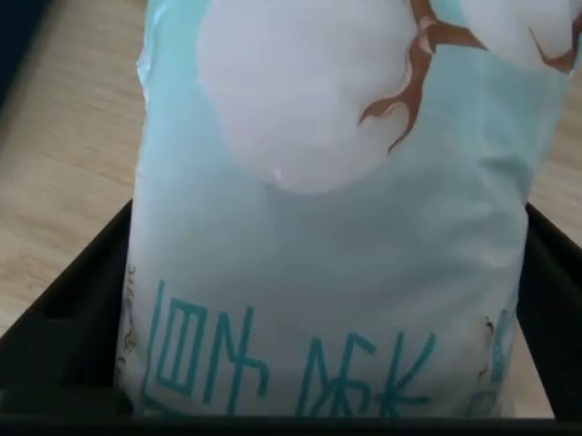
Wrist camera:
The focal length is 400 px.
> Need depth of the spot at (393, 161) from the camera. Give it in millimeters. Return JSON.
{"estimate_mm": 70}
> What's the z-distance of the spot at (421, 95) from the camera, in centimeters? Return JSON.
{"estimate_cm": 7.0}
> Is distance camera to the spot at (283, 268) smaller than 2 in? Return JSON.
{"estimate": false}
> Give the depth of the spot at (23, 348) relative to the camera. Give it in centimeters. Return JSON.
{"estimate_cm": 6.9}
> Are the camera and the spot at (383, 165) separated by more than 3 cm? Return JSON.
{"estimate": true}
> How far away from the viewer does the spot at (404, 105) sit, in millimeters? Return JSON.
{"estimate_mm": 70}
